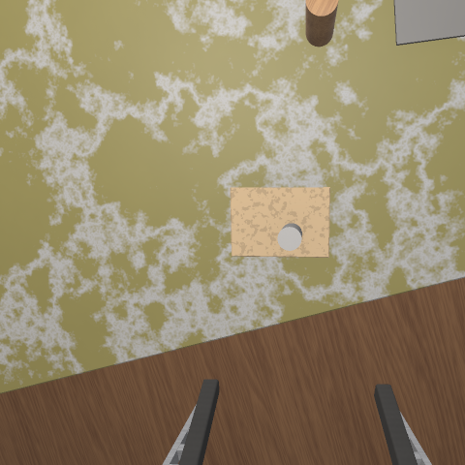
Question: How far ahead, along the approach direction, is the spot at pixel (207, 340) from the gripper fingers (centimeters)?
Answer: about 20.0 centimeters

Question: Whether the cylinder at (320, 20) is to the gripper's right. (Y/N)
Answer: Y

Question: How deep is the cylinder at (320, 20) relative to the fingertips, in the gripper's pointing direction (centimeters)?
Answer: about 24.3 centimeters

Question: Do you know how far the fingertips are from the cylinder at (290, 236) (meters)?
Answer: about 0.125 meters

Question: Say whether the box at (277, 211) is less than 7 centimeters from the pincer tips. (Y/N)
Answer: N

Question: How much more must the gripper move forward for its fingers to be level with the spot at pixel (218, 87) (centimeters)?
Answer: about 28.4 centimeters

